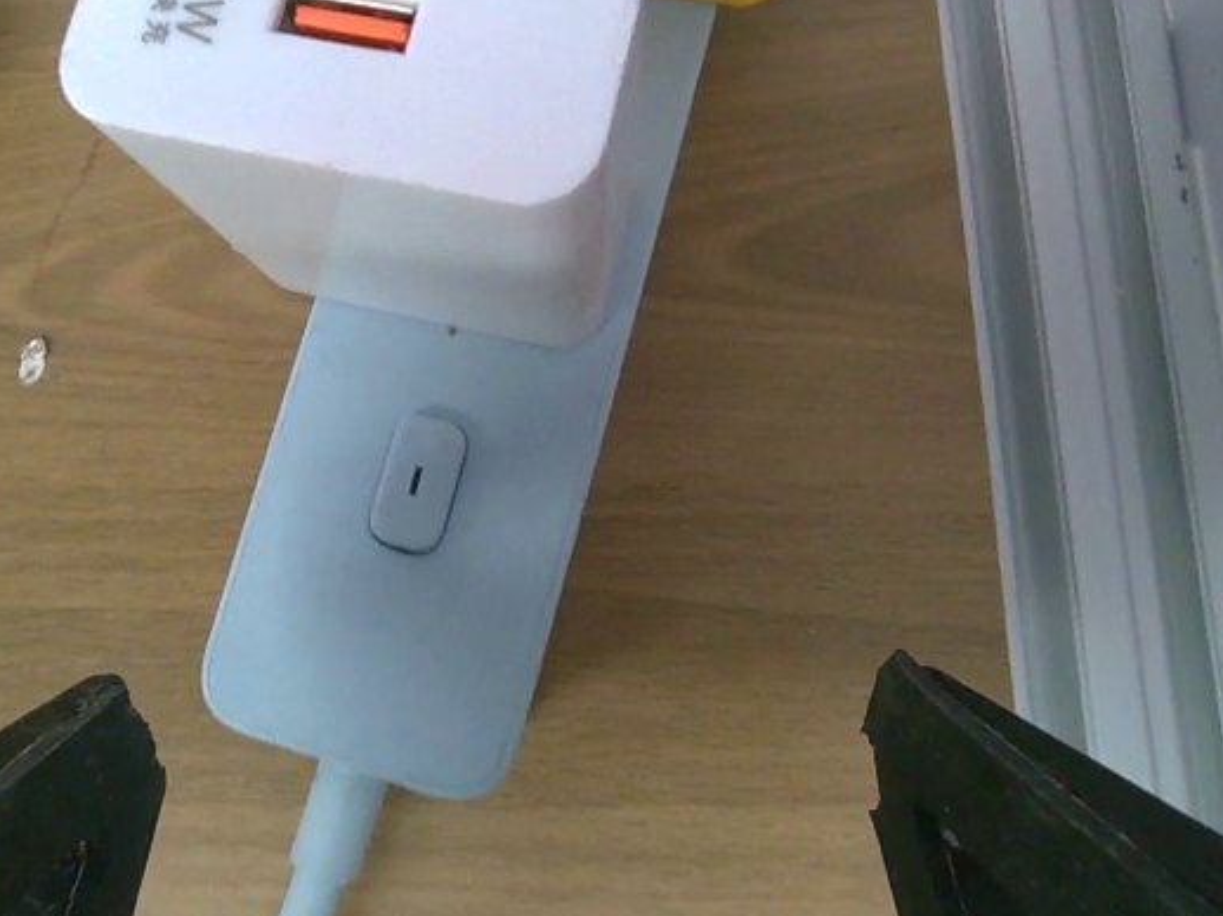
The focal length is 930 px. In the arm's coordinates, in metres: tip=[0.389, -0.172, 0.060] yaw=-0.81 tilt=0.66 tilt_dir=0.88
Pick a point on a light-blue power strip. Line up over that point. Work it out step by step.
Light-blue power strip: pixel (371, 657)
Spot straight below the gripper: (529, 699)
Offset right in the picture ≈ -0.021 m
Offset up in the picture ≈ 0.004 m
Picture right, in the arm's axes = (cos(yaw), sin(yaw)) = (cos(-0.81), sin(-0.81)) = (0.689, -0.724)
Picture up, in the arm's axes = (-sin(yaw), cos(yaw)) = (0.724, 0.689)
Move = offset right * picture right + offset up * picture up = -0.021 * (0.689, -0.724) + 0.004 * (0.724, 0.689) = (-0.012, 0.018) m
Goal = tip + move = (0.389, -0.172) + (-0.012, 0.018) = (0.377, -0.154) m
Distance to move = sqrt((-0.012)^2 + 0.018^2) = 0.022 m
Already lined up (within 0.02 m)? 0.022 >= 0.02, so no
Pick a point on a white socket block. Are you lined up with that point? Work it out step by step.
White socket block: pixel (435, 178)
Spot straight below the gripper: (529, 699)
Offset right in the picture ≈ -0.003 m
Offset up in the picture ≈ 0.047 m
Picture right, in the arm's axes = (cos(yaw), sin(yaw)) = (cos(-0.81), sin(-0.81)) = (0.689, -0.724)
Picture up, in the arm's axes = (-sin(yaw), cos(yaw)) = (0.724, 0.689)
Move = offset right * picture right + offset up * picture up = -0.003 * (0.689, -0.724) + 0.047 * (0.724, 0.689) = (0.032, 0.035) m
Goal = tip + move = (0.389, -0.172) + (0.032, 0.035) = (0.421, -0.137) m
Distance to move = sqrt(0.032^2 + 0.035^2) = 0.047 m
Lined up (within 0.02 m)? 0.047 >= 0.02, so no
